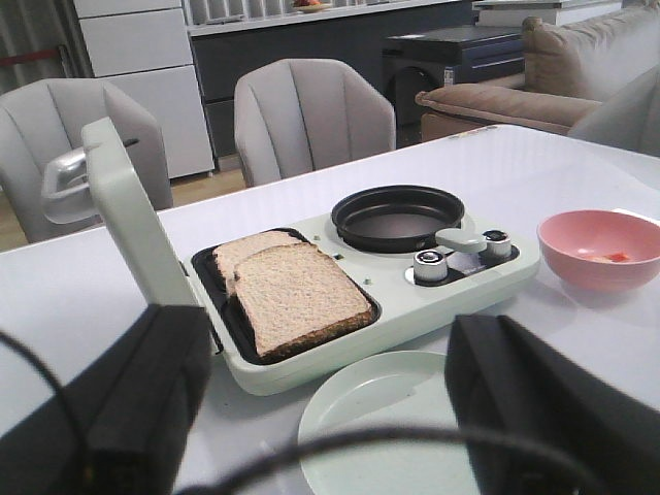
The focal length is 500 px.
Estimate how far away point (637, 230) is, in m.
0.59
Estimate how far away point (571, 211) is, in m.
0.62
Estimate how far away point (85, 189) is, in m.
0.36
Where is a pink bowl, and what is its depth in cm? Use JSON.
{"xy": [599, 250], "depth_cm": 61.1}
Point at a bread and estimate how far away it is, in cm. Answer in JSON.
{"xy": [299, 299], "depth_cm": 47.0}
